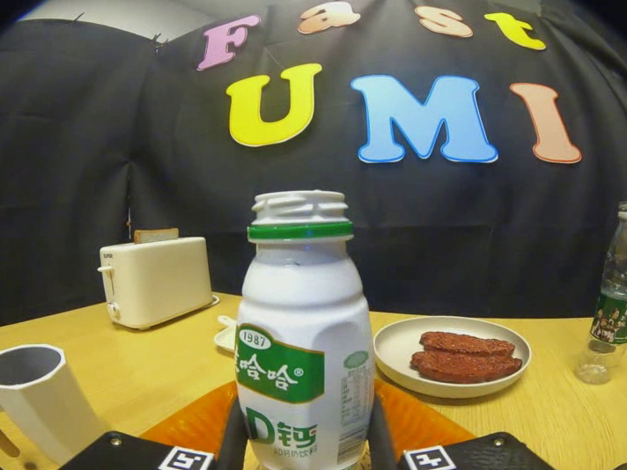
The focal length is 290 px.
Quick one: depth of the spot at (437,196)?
About 66.3 centimeters.
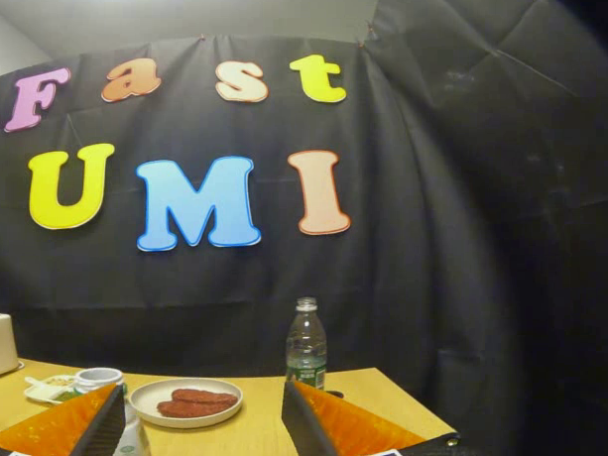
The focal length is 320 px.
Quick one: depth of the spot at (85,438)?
About 6.6 centimeters.
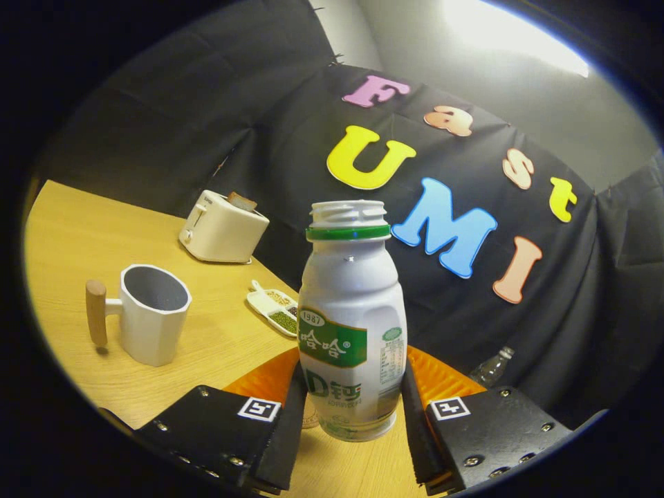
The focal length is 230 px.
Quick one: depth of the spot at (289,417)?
About 6.3 centimeters.
